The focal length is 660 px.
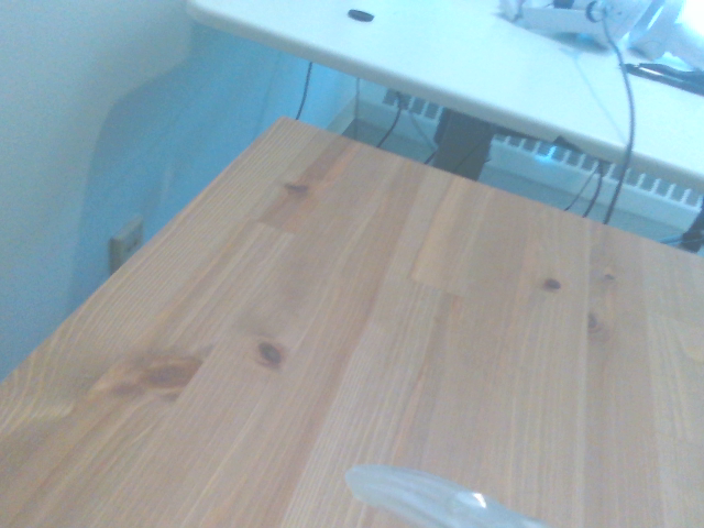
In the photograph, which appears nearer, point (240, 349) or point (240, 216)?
point (240, 349)

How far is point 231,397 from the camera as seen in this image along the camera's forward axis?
1.262ft

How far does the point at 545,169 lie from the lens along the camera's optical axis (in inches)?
96.77

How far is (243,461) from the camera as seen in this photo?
353 millimetres

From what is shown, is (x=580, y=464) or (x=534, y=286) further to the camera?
(x=534, y=286)

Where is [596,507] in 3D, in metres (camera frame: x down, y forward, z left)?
(0.133, 0.378, -0.139)

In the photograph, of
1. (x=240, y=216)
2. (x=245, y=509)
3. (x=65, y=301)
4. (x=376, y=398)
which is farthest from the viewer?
(x=65, y=301)

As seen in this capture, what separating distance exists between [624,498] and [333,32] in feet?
2.432

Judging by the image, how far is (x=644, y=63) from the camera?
3.666 ft

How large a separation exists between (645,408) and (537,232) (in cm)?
20.4

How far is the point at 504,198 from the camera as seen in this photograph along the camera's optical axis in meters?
0.647

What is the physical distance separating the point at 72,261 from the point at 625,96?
0.857 m

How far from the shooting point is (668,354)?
506 mm

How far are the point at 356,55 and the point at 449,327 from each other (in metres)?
0.526

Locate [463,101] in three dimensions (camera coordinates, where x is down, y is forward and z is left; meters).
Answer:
(-0.219, 0.857, -0.147)

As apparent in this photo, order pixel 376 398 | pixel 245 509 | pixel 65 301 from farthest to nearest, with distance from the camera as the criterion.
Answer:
1. pixel 65 301
2. pixel 376 398
3. pixel 245 509

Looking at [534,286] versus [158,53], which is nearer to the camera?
[534,286]

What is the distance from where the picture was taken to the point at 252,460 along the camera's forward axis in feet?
1.164

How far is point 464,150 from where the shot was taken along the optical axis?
1.025 metres

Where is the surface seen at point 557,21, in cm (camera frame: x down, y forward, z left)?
(-41.9, 111.9, -34.7)

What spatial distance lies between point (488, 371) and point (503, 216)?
0.214m

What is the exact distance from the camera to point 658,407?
1.496ft

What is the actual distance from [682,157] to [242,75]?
90.0 cm
